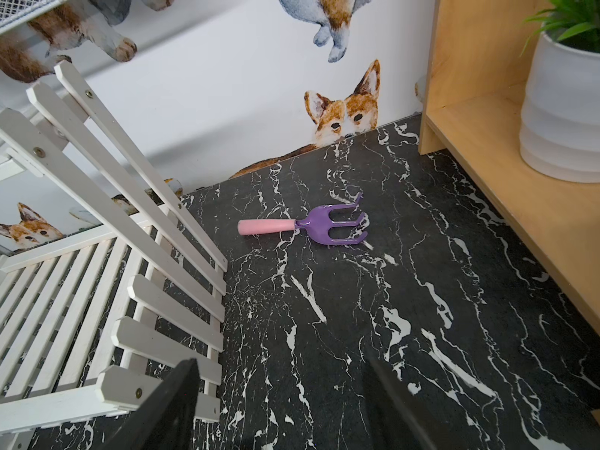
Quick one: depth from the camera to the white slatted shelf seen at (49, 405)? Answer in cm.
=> Approximately 19 cm.
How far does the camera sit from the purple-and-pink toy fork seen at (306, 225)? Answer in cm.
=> Approximately 41 cm.
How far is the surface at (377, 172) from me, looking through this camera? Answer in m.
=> Approximately 0.45 m.
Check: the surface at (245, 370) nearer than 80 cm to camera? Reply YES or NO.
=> YES.
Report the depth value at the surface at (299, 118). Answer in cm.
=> Approximately 52 cm.
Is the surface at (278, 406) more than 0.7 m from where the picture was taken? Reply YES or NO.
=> NO.
